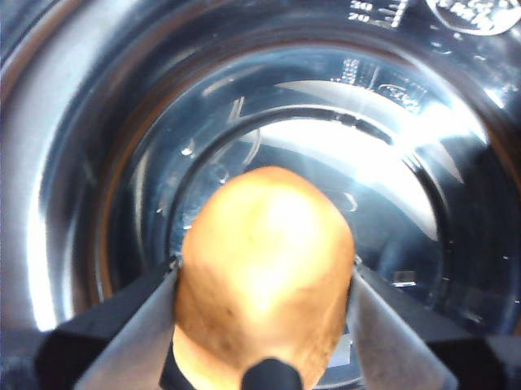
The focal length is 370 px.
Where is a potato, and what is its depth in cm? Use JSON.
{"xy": [264, 269], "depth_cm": 9.6}
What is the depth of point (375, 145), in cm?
19.5
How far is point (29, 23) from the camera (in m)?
0.105
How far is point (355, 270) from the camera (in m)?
0.120
